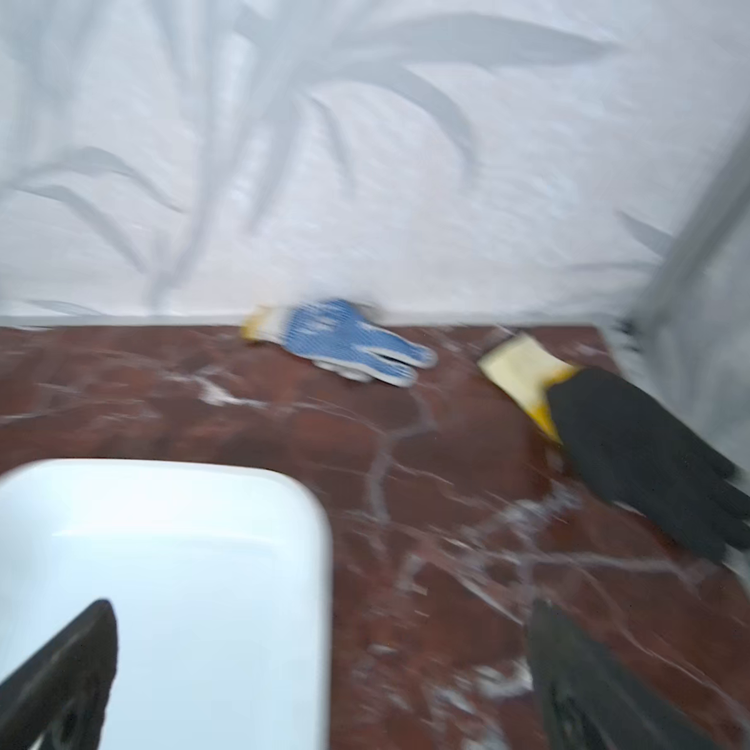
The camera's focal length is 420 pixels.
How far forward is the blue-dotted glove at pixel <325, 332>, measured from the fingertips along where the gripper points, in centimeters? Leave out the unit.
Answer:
38.1
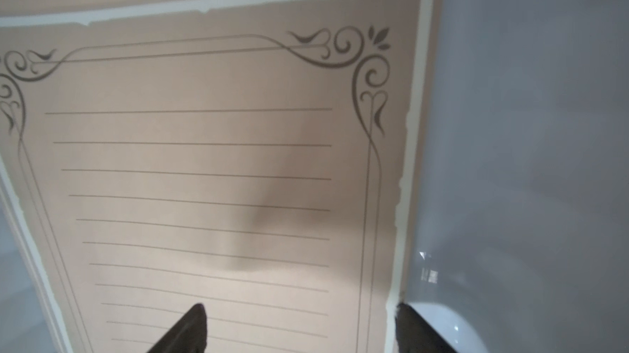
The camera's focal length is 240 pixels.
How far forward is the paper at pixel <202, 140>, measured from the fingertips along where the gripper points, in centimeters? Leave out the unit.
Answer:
2.8
